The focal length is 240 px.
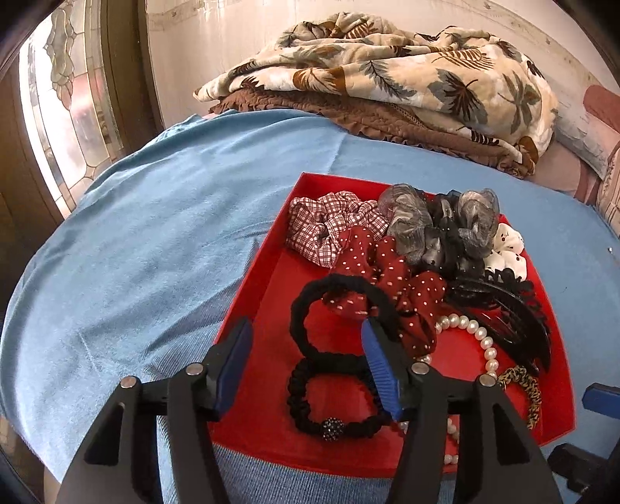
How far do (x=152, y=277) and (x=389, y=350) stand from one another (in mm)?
191

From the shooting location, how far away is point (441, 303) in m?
0.150

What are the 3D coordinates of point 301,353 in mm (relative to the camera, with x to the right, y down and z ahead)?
(-4, 56, 134)

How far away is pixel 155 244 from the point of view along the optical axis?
205 millimetres

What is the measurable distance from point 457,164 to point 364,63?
0.936ft

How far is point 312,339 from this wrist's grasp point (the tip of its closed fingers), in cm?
1.8

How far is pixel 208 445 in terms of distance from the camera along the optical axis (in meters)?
0.047

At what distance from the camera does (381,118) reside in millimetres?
423

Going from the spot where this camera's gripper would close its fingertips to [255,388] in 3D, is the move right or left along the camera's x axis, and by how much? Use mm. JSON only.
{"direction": "left", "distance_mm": 29}

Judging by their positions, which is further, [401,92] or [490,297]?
[401,92]

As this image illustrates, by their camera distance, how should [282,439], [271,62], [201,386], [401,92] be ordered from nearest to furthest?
[201,386]
[282,439]
[401,92]
[271,62]

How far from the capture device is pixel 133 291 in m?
0.162

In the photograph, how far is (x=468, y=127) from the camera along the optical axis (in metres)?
0.365

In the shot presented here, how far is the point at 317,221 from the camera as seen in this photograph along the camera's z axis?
189 mm

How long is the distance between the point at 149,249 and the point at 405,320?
0.761 feet

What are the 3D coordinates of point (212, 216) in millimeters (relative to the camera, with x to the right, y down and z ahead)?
(-102, -46, 236)

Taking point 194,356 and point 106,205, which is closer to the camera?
point 194,356

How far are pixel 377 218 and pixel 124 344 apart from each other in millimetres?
224

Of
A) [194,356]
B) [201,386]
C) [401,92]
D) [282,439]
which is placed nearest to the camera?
[201,386]

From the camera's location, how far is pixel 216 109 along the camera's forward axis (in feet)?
1.922

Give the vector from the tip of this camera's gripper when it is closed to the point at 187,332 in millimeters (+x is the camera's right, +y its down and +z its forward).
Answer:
(-82, 15, 11)

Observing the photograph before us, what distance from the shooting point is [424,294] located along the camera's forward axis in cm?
12.9

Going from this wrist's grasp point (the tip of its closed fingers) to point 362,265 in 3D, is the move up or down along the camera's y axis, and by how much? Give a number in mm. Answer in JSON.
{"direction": "up", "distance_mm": 31}

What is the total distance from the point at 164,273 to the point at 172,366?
0.089 m

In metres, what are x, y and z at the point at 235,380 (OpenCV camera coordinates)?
(-0.030, 0.049, 0.084)

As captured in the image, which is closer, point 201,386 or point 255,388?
point 201,386

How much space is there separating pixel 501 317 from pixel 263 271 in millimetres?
190
